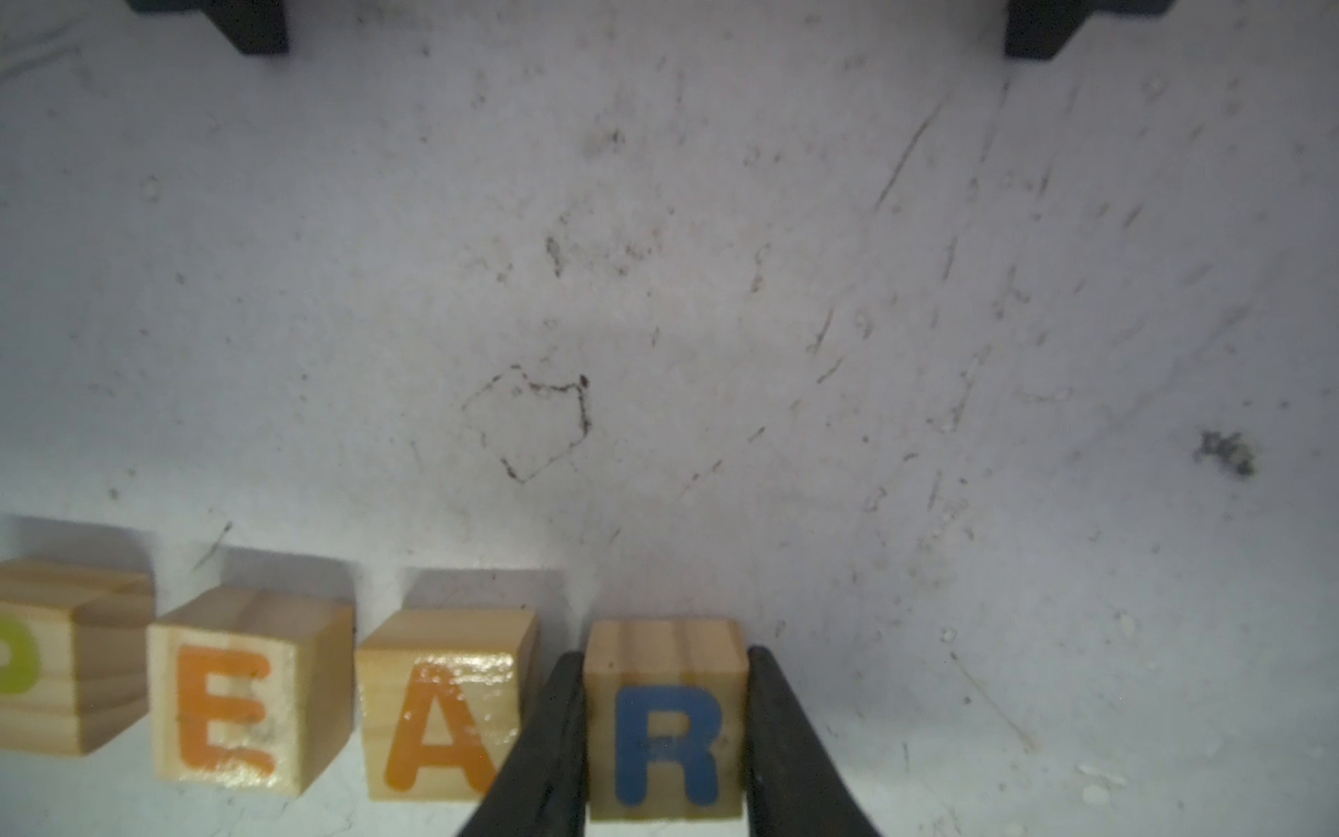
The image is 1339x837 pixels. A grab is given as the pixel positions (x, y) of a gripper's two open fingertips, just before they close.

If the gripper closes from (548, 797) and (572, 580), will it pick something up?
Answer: No

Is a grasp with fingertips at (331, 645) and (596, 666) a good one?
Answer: No

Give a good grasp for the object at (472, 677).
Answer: [[358, 543], [550, 793]]

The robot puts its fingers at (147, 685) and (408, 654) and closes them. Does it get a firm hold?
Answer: No

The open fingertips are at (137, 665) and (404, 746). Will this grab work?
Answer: No

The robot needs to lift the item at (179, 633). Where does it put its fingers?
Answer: [[264, 498], [290, 829]]

